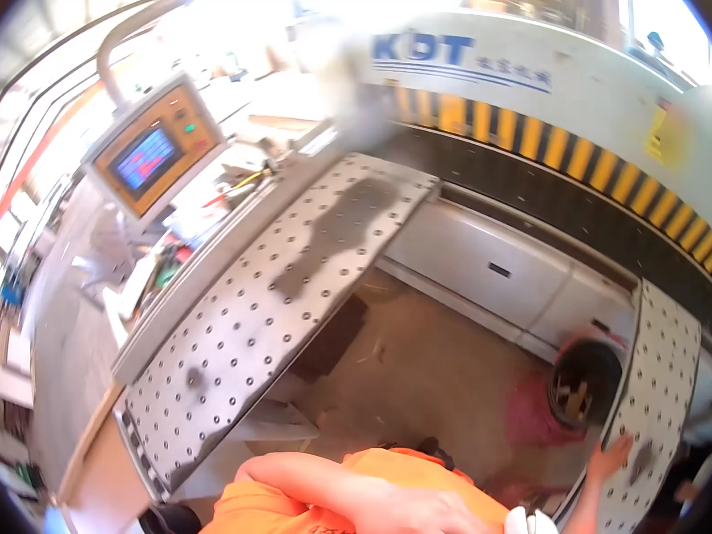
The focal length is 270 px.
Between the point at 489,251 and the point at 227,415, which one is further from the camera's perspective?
the point at 489,251

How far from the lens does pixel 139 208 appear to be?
594mm

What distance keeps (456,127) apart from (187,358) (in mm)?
1278

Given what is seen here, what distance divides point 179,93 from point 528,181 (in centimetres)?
118.4

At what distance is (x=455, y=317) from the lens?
1.341m

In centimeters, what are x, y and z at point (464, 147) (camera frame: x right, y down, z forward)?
(46.3, -50.2, 101.2)

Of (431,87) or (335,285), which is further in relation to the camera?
(431,87)

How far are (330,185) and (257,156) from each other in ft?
2.860

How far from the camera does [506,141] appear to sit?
33.36 inches

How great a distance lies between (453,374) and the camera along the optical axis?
4.131 feet

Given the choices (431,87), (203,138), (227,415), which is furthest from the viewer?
(431,87)

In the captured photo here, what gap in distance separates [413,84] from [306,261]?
783 millimetres

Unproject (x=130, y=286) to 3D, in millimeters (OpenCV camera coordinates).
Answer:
(-1088, 104, 981)

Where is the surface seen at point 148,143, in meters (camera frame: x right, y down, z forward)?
(-0.582, -0.340, 0.538)

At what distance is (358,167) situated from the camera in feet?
3.131

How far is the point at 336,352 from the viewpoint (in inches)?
60.77

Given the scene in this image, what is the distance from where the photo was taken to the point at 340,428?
4.418 ft

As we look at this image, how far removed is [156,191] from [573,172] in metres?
1.390

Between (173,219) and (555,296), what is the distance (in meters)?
1.719

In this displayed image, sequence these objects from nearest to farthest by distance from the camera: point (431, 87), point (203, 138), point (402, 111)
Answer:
point (203, 138)
point (431, 87)
point (402, 111)

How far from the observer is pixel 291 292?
73.7 cm

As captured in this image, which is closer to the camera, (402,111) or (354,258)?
(354,258)

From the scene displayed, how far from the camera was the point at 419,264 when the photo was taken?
1.295 meters
